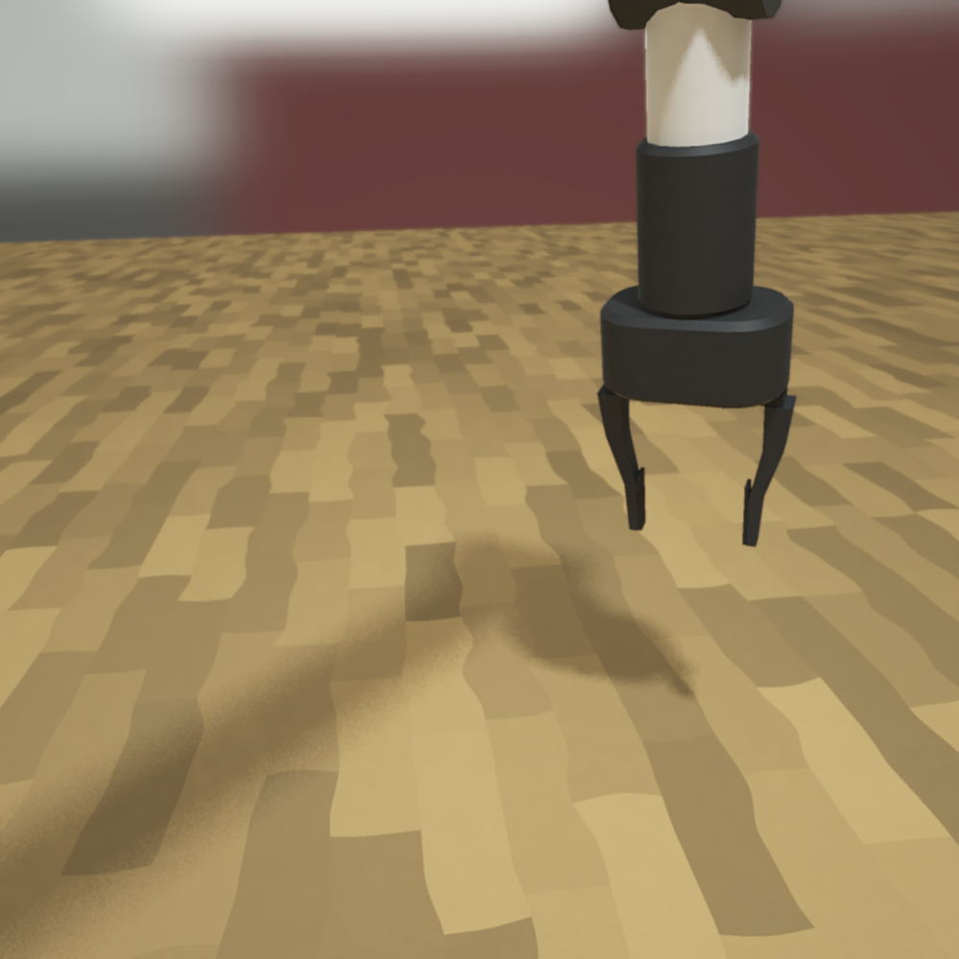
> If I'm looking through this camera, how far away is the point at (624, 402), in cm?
46.7 centimetres
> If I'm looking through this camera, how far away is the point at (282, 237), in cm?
401.8 centimetres
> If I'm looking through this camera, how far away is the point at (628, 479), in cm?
48.6 centimetres
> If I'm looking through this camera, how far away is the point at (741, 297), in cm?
40.7 centimetres
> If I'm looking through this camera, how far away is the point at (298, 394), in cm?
138.1 centimetres
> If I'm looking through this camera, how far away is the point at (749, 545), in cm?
47.6 centimetres
